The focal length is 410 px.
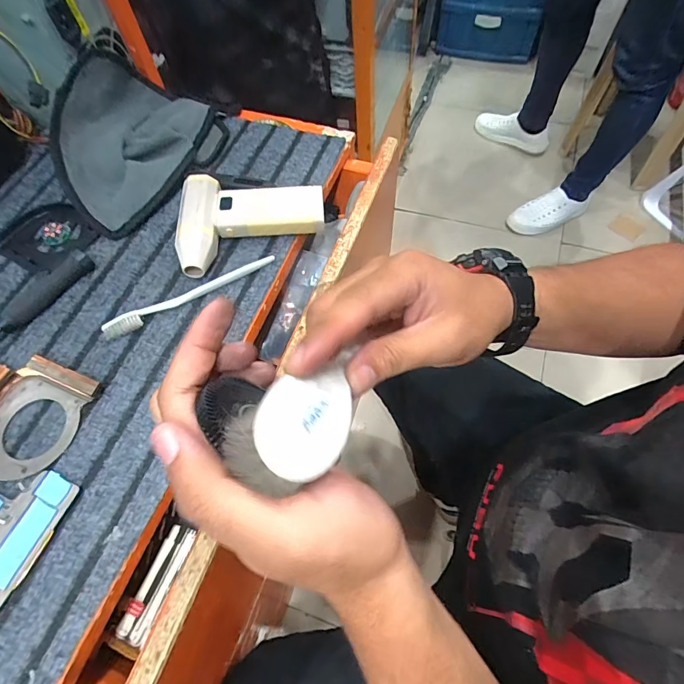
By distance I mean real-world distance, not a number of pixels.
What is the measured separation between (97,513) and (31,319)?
0.193 meters

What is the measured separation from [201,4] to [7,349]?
0.513m

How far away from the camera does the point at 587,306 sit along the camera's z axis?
0.944 feet

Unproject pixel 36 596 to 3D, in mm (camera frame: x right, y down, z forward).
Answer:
(-206, 172, 279)

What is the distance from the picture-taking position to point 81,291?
0.395m

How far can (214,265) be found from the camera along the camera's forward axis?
15.89 inches

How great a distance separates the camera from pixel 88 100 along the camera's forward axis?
1.450 ft

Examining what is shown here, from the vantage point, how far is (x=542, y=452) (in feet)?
1.169

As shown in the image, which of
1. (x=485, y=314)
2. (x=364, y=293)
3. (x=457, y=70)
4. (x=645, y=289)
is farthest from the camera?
(x=457, y=70)

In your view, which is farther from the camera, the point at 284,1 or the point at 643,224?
the point at 643,224

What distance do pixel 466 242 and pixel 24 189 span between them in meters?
1.196

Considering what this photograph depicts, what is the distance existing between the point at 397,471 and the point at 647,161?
4.643 ft

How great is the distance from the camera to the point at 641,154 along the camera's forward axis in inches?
59.92

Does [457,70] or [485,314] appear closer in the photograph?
[485,314]

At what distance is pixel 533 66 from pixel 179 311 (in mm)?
2094

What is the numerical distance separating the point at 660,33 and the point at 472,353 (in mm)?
1136

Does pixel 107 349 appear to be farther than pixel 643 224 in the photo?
No

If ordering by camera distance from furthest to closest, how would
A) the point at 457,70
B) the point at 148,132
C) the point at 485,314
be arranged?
the point at 457,70 → the point at 148,132 → the point at 485,314

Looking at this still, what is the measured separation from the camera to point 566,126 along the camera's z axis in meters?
1.603

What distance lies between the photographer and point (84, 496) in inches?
12.10

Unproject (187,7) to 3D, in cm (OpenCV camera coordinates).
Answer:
(-21.1, -45.8, 56.7)

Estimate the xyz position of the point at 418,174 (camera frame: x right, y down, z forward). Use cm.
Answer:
(28.8, -63.3, 156.1)

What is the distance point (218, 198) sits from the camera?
39.9 centimetres
